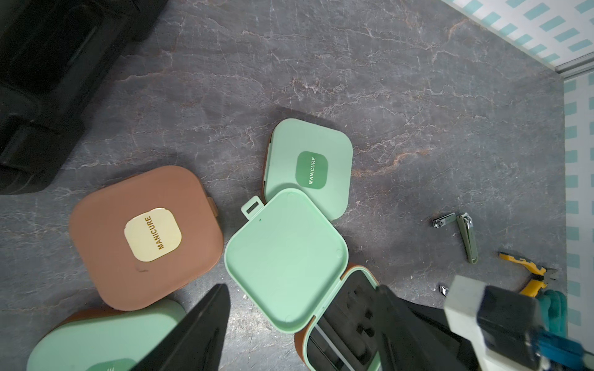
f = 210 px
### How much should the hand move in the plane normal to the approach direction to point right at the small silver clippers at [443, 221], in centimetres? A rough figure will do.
right by 24 cm / down by 12 cm

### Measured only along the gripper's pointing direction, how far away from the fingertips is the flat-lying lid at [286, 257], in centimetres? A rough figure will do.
~10 cm

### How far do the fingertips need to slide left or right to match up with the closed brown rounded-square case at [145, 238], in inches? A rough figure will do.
left by 5 in

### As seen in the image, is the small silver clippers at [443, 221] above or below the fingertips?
above

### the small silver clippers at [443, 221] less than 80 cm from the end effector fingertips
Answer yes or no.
yes

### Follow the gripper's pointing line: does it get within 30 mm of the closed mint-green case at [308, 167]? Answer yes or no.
yes

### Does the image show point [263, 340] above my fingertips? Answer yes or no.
no

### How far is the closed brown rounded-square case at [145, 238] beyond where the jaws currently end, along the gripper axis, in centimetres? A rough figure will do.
~8 cm

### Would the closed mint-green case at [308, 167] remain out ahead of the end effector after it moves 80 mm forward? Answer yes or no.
yes

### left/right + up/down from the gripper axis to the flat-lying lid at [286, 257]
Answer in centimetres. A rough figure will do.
left by 1 cm / down by 8 cm

